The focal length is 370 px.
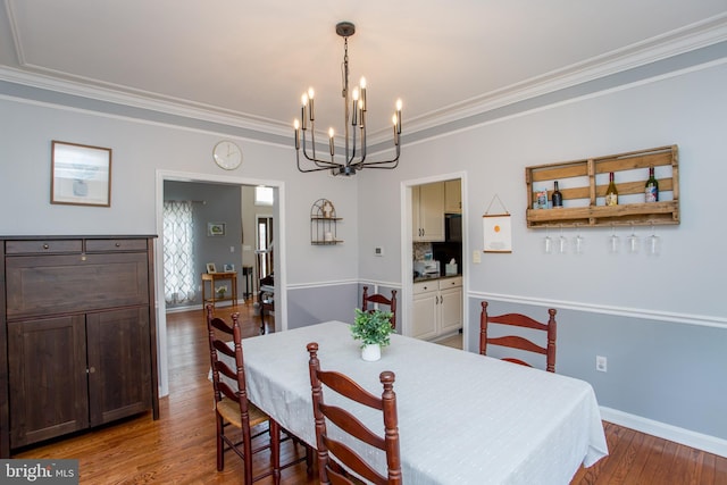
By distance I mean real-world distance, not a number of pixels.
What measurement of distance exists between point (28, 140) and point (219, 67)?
5.10ft

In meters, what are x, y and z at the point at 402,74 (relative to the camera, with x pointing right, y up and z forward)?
(0.30, 1.29, 2.82)

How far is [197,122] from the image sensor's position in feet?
11.6

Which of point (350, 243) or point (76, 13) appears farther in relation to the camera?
point (350, 243)

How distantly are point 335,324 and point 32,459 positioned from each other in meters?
2.15

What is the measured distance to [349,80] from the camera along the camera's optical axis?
2.87 m

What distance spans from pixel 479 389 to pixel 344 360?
742 millimetres

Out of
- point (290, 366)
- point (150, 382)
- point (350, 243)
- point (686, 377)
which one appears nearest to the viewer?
point (290, 366)

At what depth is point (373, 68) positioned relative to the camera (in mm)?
2715

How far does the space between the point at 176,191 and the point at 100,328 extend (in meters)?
5.02

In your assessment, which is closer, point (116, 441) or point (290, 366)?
point (290, 366)

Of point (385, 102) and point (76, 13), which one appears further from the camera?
point (385, 102)

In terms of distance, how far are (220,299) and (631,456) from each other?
7.16m

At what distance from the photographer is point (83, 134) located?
297 centimetres

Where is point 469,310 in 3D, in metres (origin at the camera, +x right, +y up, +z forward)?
(1.04, -0.67, 3.59)

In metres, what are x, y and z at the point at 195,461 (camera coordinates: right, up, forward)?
(-1.08, -1.42, 2.37)

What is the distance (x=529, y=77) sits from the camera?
2889 millimetres

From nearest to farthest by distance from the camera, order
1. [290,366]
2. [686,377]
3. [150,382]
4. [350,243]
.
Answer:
[290,366] < [686,377] < [150,382] < [350,243]

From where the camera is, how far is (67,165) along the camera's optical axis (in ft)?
9.46

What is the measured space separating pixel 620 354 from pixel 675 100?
1797 millimetres

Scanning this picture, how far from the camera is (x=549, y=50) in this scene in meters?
2.49

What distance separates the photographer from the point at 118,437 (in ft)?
8.76

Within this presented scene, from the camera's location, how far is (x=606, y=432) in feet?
8.56
